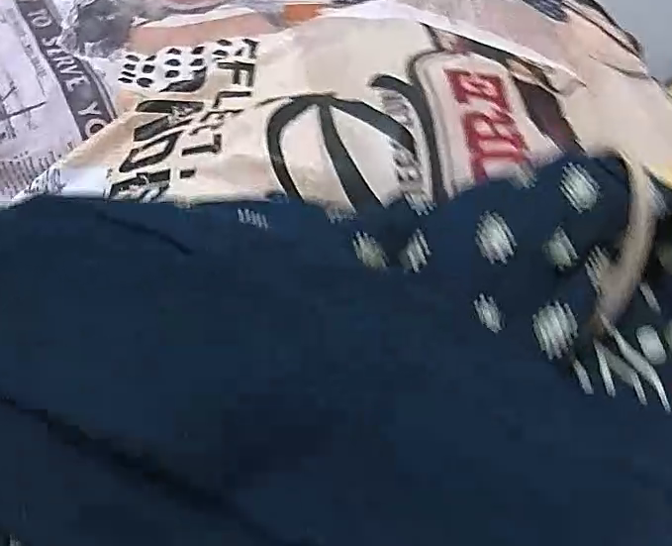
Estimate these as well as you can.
Question: What's the distance to the spot at pixel 527,504 from the camera position? Answer in centimeters. Number only.
Answer: 10.1

Question: The spot at pixel 470,511 is how far from the camera? Answer in centimeters. Number only.
Answer: 10.0

Question: Please report the distance between the lens and the spot at pixel 653,102. Answer in centimeters. Number only.
Answer: 38.0

Question: Estimate the real-world distance between the spot at pixel 527,504 and the spot at pixel 653,102. Answer in centimeters. Number only.
Answer: 37.9

Question: how far apart the spot at pixel 470,511 and the spot at pixel 335,356
Answer in centimeters. Number only.
Answer: 3.8

